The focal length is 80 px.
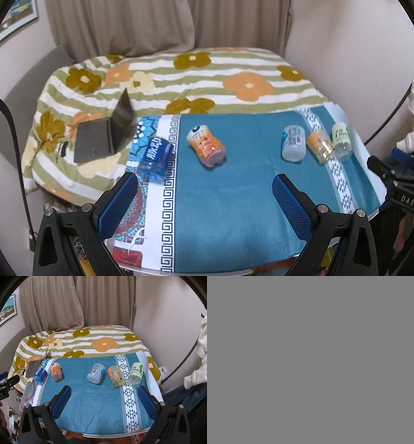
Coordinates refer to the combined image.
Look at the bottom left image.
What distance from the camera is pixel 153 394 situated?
9.91 inches

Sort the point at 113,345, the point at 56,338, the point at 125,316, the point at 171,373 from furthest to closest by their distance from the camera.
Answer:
the point at 125,316 → the point at 56,338 → the point at 113,345 → the point at 171,373

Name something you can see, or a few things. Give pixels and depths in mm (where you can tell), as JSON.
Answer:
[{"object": "orange cup", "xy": [116, 376], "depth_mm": 312}, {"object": "pale blue cup", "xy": [96, 373], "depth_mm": 321}, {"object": "green-labelled clear cup", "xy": [135, 375]}]

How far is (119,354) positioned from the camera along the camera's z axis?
74.8cm

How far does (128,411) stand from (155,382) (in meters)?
0.161

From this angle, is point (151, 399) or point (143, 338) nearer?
point (151, 399)

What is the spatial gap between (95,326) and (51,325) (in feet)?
2.992

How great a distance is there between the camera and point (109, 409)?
27.2cm

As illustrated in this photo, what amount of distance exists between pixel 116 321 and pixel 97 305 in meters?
0.467

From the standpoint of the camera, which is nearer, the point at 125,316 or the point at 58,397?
the point at 58,397

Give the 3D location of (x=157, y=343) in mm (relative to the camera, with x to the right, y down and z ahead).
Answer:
(644, -245, 769)

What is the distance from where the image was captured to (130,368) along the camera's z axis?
40.8 centimetres

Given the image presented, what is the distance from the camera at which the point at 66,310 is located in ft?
3.320

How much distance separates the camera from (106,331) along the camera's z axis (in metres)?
1.066

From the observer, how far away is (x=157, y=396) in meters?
0.238

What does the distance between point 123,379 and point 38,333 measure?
1627mm

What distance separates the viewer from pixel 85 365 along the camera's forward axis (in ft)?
1.413

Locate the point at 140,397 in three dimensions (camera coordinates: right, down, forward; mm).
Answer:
(53, 48, 99)
